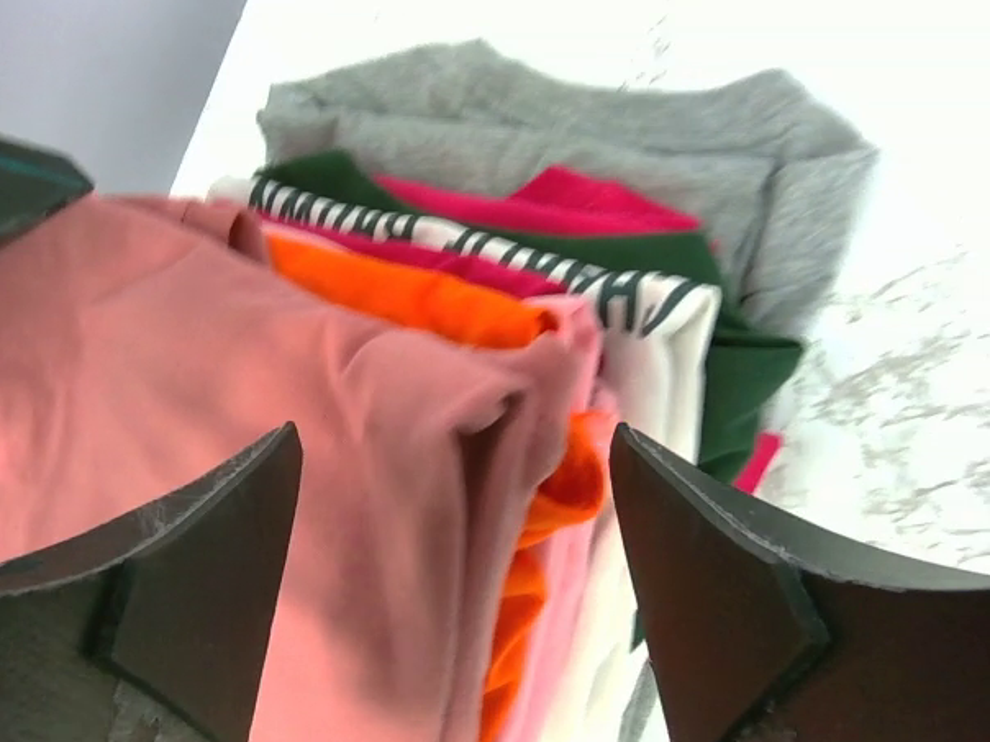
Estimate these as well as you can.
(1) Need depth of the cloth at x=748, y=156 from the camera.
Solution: 232 mm
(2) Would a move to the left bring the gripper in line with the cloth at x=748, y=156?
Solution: no
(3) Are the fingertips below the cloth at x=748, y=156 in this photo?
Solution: yes
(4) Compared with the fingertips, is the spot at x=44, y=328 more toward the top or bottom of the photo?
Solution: top
